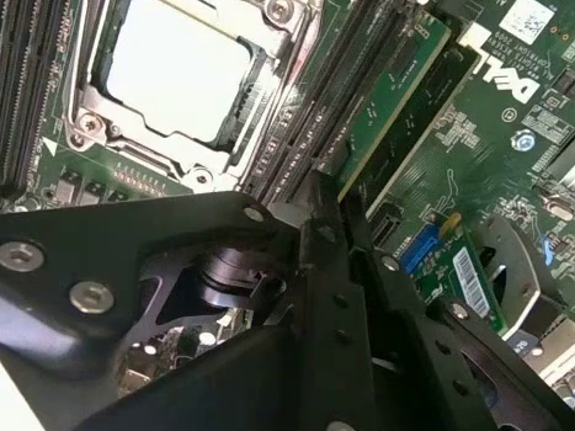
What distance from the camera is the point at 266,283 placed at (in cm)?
11.8

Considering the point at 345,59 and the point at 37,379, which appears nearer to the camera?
the point at 37,379

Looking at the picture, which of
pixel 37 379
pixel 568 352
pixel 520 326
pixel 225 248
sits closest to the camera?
pixel 37 379

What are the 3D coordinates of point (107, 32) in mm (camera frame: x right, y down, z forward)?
(-62, -63, 169)

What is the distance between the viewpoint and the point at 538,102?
169 millimetres

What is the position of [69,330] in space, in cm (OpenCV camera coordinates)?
(-3.0, 1.6, 6.8)

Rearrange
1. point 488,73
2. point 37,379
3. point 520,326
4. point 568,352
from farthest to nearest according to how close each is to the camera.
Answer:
point 568,352
point 488,73
point 520,326
point 37,379

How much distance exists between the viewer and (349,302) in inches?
3.80

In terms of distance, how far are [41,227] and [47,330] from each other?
2.2 cm

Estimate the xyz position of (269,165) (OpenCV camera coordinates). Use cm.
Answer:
(-0.7, -1.9, 19.0)

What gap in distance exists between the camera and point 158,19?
0.162 metres

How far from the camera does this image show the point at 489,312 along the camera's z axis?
14.0 cm

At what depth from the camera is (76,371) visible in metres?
0.071

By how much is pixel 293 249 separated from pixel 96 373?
0.210 ft

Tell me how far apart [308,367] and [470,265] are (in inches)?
4.03

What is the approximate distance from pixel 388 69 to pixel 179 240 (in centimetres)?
10.2

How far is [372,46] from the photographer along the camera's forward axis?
0.536ft

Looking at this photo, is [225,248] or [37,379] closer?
[37,379]

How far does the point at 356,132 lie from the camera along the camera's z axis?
0.559ft

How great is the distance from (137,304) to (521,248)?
116 mm

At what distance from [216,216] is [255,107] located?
0.251 feet

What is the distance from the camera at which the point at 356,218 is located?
14.9cm

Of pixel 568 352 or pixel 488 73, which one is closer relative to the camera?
pixel 488 73
